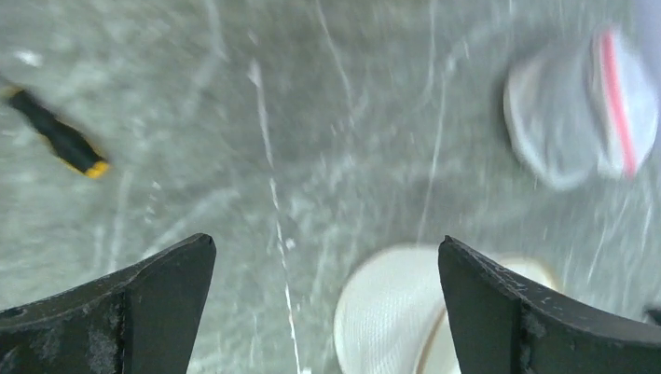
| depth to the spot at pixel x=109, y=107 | 33.9 cm |
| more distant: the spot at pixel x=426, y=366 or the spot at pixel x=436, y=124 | The spot at pixel x=436, y=124 |
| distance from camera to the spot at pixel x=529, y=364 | 7.6 cm |
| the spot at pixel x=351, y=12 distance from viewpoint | 43.2 cm |
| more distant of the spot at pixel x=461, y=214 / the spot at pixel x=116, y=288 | The spot at pixel x=461, y=214 |
